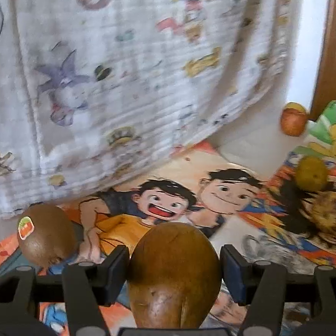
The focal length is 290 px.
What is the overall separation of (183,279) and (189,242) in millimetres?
21

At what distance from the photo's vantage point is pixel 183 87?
332mm

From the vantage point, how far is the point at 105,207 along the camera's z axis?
1.084ft

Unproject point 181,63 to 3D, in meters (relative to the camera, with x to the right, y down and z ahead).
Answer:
(0.015, -0.120, 0.312)

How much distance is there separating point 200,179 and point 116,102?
185mm

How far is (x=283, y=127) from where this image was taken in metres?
0.597

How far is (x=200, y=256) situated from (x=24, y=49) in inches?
7.69

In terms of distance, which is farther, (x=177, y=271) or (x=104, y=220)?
(x=104, y=220)

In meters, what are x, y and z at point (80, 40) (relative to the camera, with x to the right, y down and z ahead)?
(-0.075, -0.110, 0.219)

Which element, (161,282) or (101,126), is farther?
(101,126)

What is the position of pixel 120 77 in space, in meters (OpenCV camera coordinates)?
(-0.046, -0.087, 0.264)

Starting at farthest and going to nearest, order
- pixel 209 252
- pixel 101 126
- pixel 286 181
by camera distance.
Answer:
pixel 286 181 > pixel 101 126 > pixel 209 252

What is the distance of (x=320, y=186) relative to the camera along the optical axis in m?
0.371

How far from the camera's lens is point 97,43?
23.1cm

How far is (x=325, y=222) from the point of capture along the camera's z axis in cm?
30.4

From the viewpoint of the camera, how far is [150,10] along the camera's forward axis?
25.1 centimetres

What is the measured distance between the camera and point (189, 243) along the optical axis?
0.438 feet

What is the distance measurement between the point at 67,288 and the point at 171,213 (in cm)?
26.2

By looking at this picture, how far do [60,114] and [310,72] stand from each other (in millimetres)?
625

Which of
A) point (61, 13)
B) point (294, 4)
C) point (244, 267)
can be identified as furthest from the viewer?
point (294, 4)

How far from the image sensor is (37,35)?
7.55 inches

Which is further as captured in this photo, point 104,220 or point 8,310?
point 104,220

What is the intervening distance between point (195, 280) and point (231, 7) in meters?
0.344
